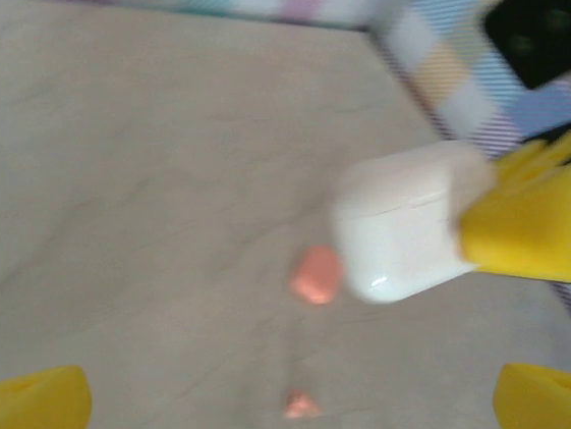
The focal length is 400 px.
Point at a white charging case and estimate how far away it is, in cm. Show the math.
Position in the image: (399, 203)
Edges: (401, 153), (435, 285)
Size in the image = √((435 − 401)² + (285 − 153)²) = 136 px
Real size ≈ 4.1 cm
Distance from the camera = focal length × real size ÷ size in the image = 400 × 4.1 ÷ 136 = 12.1 cm
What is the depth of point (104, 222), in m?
0.341
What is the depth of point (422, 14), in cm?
74.6
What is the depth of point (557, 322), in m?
0.575
